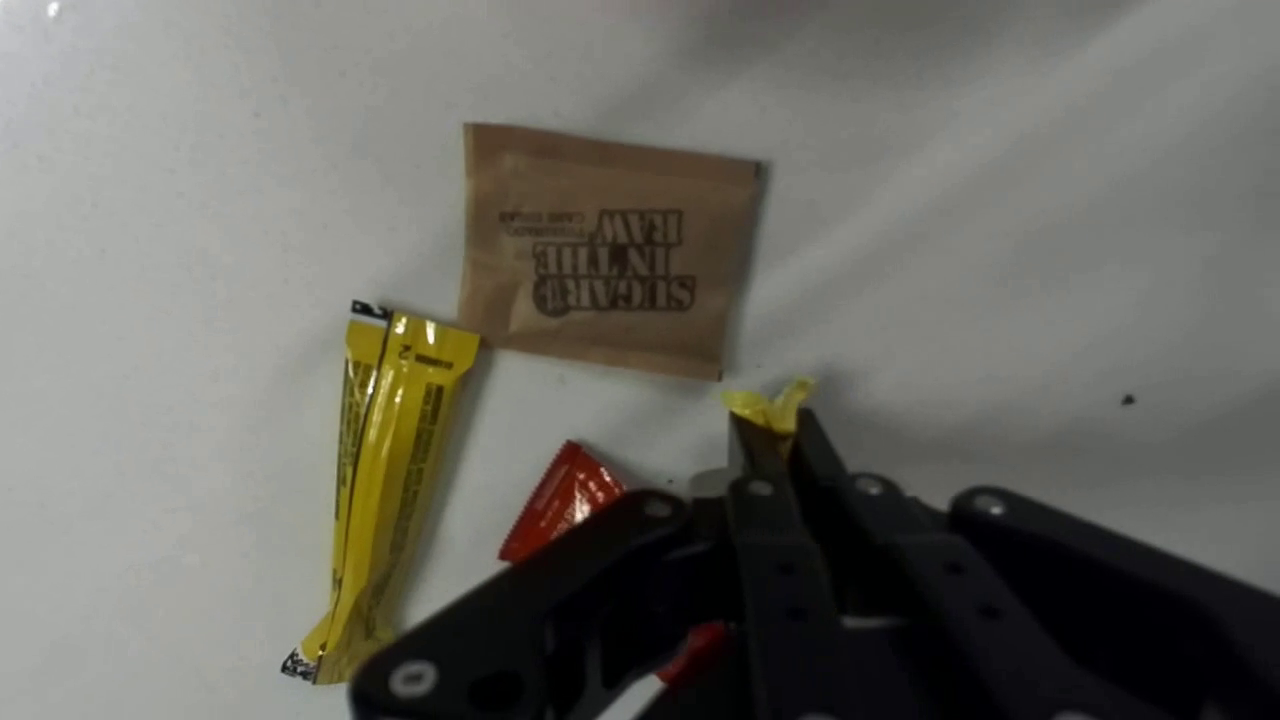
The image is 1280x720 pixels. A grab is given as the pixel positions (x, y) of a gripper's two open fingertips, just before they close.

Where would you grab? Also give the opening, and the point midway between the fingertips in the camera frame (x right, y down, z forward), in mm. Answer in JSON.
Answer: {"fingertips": [[299, 487], [466, 532]], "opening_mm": 43, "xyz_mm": [-66, 37, 187]}

